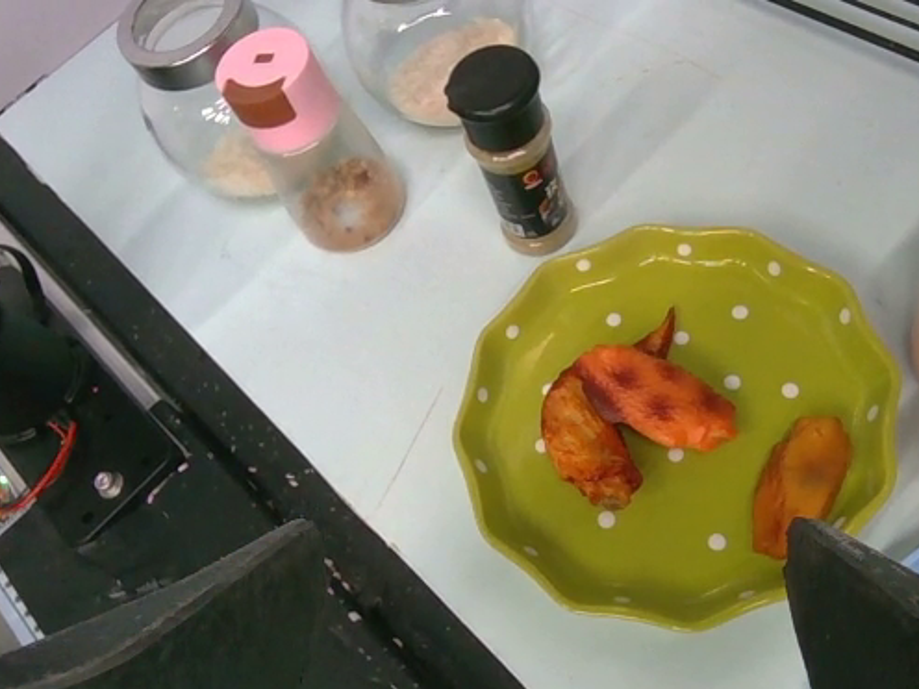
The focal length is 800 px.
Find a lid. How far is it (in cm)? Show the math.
Location: (493, 87)
Opposite edges: (448, 108), (537, 90)
Span in pixels = √((537 - 448)² + (108 - 90)²) = 91 px
True span ≈ 3.9 cm
Distance = focal length × true span / span in pixels = 800 × 3.9 / 91 = 34.3 cm
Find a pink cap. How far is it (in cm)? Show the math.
Location: (275, 84)
Opposite edges: (236, 115), (319, 67)
Span in pixels = √((319 - 236)² + (115 - 67)²) = 96 px
True span ≈ 4.4 cm
Distance = focal length × true span / span in pixels = 800 × 4.4 / 96 = 36.7 cm
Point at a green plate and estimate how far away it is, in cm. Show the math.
Location: (656, 563)
Opposite edges: (459, 414), (894, 441)
Span in pixels = √((894 - 459)² + (441 - 414)²) = 436 px
True span ≈ 19.0 cm
Distance = focal length × true span / span in pixels = 800 × 19.0 / 436 = 34.9 cm
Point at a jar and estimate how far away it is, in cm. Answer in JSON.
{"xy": [410, 37], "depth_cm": 44.4}
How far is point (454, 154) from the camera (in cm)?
46.3
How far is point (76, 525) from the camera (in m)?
0.404
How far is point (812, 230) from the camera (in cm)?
40.0
